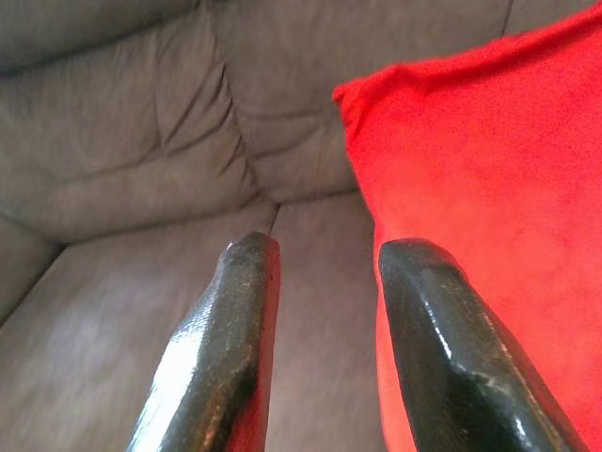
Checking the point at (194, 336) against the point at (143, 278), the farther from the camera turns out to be the point at (143, 278).
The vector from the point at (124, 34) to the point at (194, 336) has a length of 66.2 centimeters.
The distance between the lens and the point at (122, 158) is 65.3 centimeters.
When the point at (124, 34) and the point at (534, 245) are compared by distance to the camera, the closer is the point at (534, 245).
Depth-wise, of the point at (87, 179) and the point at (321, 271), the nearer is the point at (321, 271).
